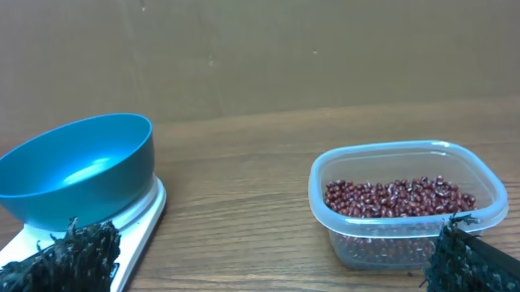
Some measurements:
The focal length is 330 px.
In the direction the gripper is pointing, how far off is the bowl at (382, 243)? Report lengths in centimeters. Digits only.
Answer: 12.8
How far do I need to slide sideways to line up with the scale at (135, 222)? Report lengths in centimeters. Digits only. Count right as positive.
Answer: -15.7
Is the bowl at (382, 243) sitting left or right of the fingertips?
Answer: right
I need the approach-axis distance from the fingertips to the scale. Report lengths in centimeters. Digits only.
Answer: 20.3
